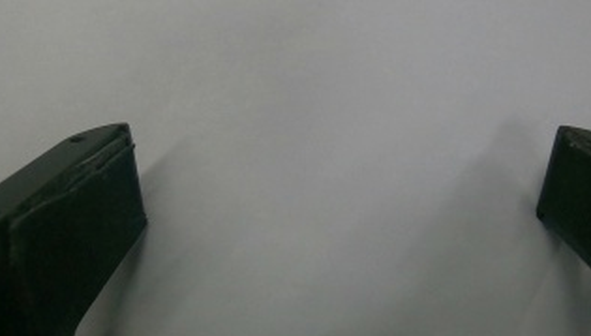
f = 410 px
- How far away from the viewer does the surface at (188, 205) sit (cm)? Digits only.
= 10.3
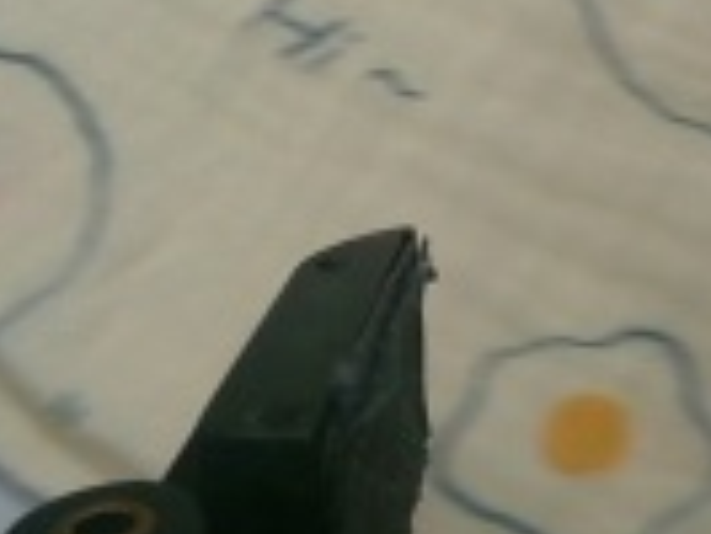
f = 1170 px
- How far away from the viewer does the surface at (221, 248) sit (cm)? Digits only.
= 15.8
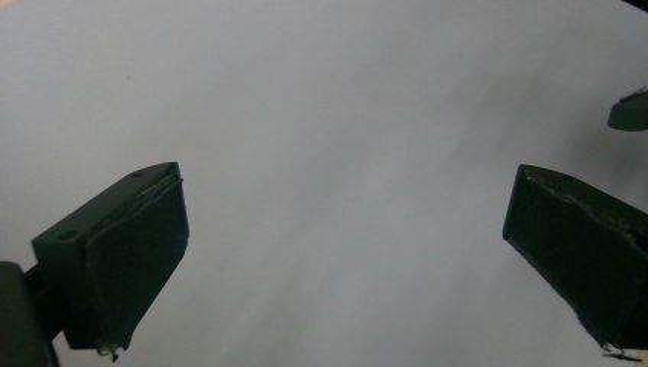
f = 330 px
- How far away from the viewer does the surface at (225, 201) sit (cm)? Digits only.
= 21.4
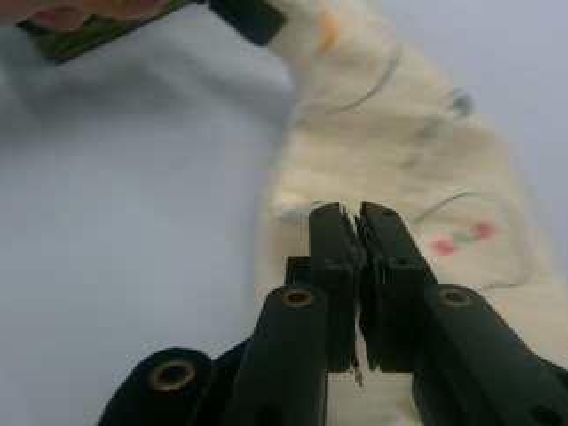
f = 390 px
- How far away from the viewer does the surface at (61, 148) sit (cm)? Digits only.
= 26.6
